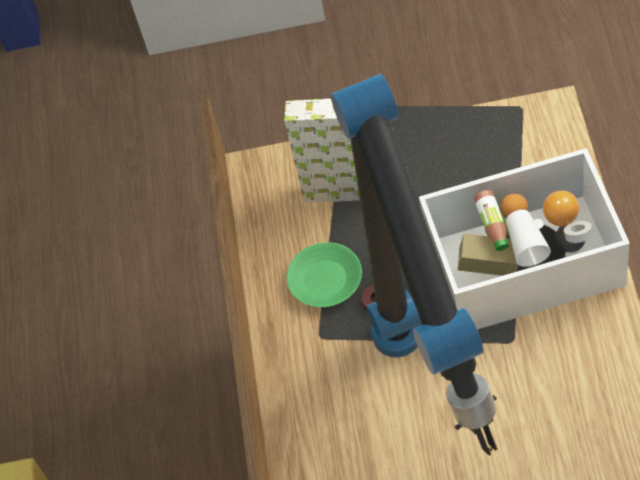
[request] What's the camera depth reading for the spot at (507, 219), in m?
[reply] approx. 3.34 metres
[request] What's the distance to the block near (485, 256) from the camera position, in m?
[reply] approx. 3.34 metres
[request] Is the separation between the bottle near (491, 219) and the camera under 1.9 metres? Yes or no?
[reply] no
[request] I want to know how far the spot at (96, 379) is from the spot at (507, 219). In m, please.
[reply] approx. 1.59 metres
[request] Give the depth of the spot at (401, 299) relative to the camera. In m, please.
[reply] approx. 3.21 metres
[request] From the camera's viewpoint, is the spot at (96, 379) closer in than the cup near (526, 239)? Yes or no?
[reply] no
[request] From the bottle near (491, 219), how far is the cup near (526, 239), in m?
[reply] approx. 0.10 metres
[request] depth check: the spot at (461, 363) beyond the spot at (485, 472)? Yes or no?
[reply] no
